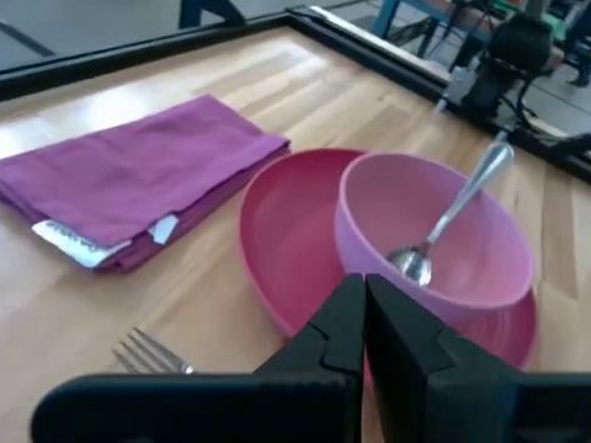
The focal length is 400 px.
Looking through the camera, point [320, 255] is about 33 centimetres away.
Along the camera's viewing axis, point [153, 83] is 47 centimetres out.
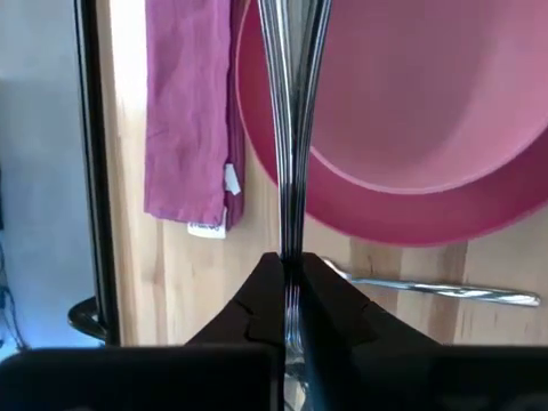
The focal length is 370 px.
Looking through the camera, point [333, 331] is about 7 centimetres away.
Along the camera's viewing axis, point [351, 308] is 7 centimetres out.
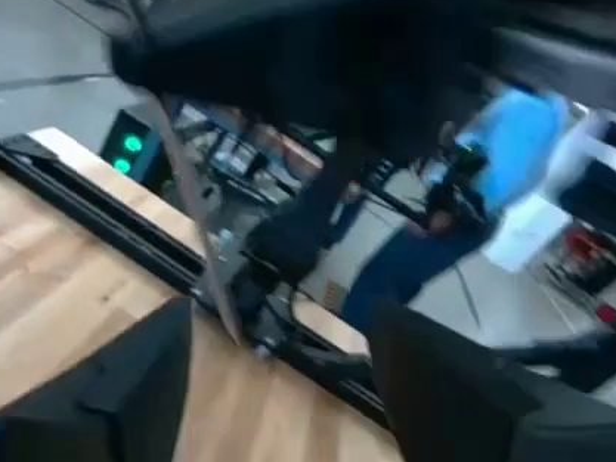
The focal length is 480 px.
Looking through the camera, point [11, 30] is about 319 centimetres away.
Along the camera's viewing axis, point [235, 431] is 48 centimetres out.
